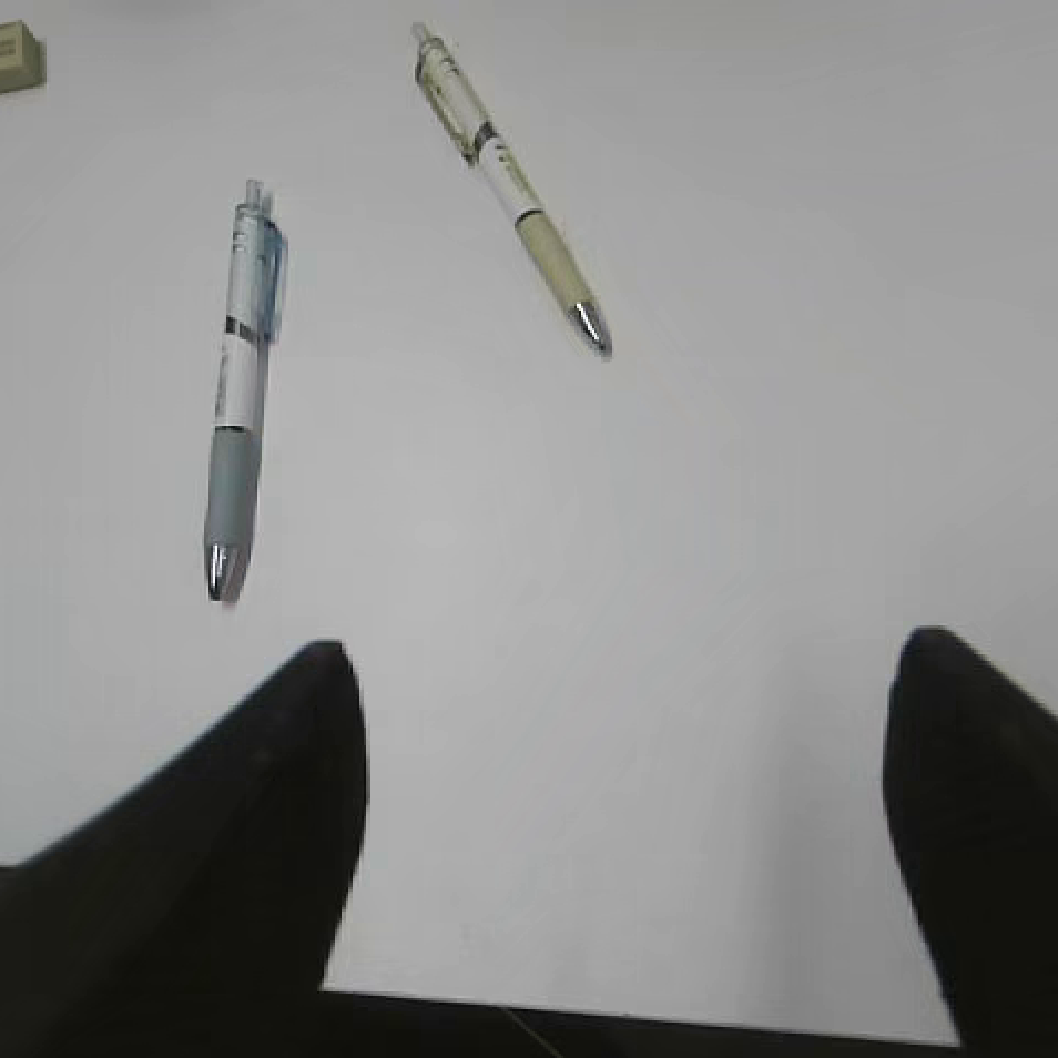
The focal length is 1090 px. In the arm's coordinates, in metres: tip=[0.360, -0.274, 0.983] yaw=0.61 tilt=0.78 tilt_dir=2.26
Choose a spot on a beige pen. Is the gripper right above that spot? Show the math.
Beige pen: pixel (442, 78)
Where the gripper would land: (677, 819)
Offset right in the picture ≈ -0.075 m
Offset up in the picture ≈ 0.251 m
Picture right, in the arm's axes = (cos(yaw), sin(yaw)) = (cos(0.61), sin(0.61)) = (0.820, 0.573)
Picture up, in the arm's axes = (-sin(yaw), cos(yaw)) = (-0.573, 0.820)
Move = offset right * picture right + offset up * picture up = -0.075 * (0.820, 0.573) + 0.251 * (-0.573, 0.820) = (-0.205, 0.163) m
New position = tip + move = (0.360, -0.274) + (-0.205, 0.163) = (0.155, -0.111) m
Distance to move = sqrt((-0.205)^2 + 0.163^2) = 0.262 m
Lined up (within 0.02 m)? 0.262 >= 0.02, so no
